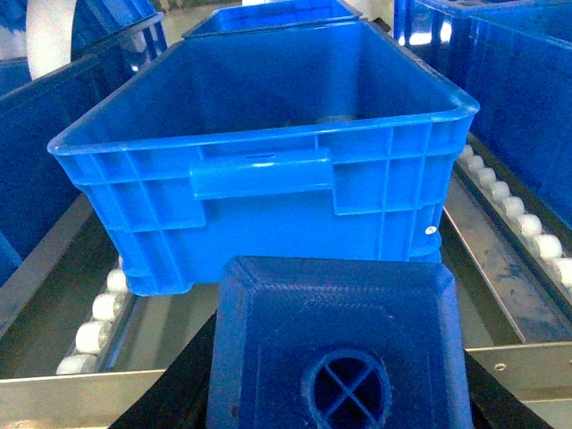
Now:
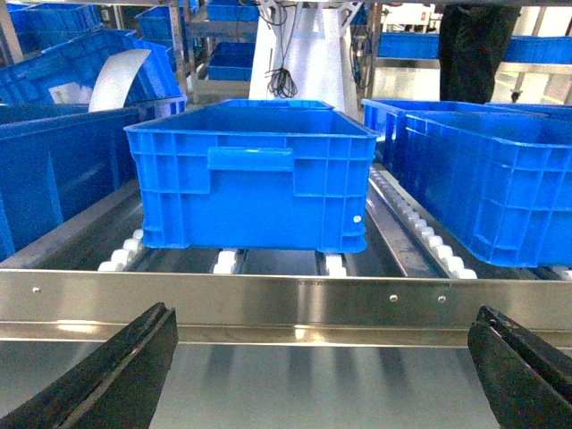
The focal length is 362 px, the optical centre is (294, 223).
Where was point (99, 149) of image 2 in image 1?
[52, 134]
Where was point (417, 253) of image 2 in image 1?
[527, 278]
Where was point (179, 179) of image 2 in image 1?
[155, 210]
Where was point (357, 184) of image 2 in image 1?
[434, 186]
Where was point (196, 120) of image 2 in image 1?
[174, 70]
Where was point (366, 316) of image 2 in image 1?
hidden
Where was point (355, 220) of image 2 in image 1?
[427, 232]
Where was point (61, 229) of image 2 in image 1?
[20, 272]
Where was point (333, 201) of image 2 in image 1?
[397, 215]
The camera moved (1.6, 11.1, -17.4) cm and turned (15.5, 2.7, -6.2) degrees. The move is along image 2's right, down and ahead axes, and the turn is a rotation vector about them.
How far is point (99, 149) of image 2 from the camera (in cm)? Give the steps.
Match in image 1: (52, 134)
Lens distortion: small
Without the rotation = (52, 134) rotated by (-15.5, -2.7, 6.2) degrees = (42, 206)
Shift in x = 42 - 99 = -57 px
Pixels from centre = 42 - 294 = -252 px
Depth = (focal length · move right - pixels from centre · move ahead) / shift = (362 · 1.6 - (-252) · (-17.4)) / (-57) = (579.2 - 4384.8) / (-57) = -3805.6 / (-57) = 66.8 cm
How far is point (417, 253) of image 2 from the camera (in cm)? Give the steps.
Match in image 1: (527, 278)
Lens distortion: small
Without the rotation = (527, 278) rotated by (-15.5, -2.7, 6.2) degrees = (510, 408)
Shift in y = 408 - 253 = 155 px
Pixels from centre = 408 - 223 = 185 px
Depth = (focal length · move down - pixels from centre · move ahead) / shift = (362 · 11.1 - 185 · (-17.4)) / 155 = (4018.2 - (-3219)) / 155 = 7237.2 / 155 = 46.7 cm
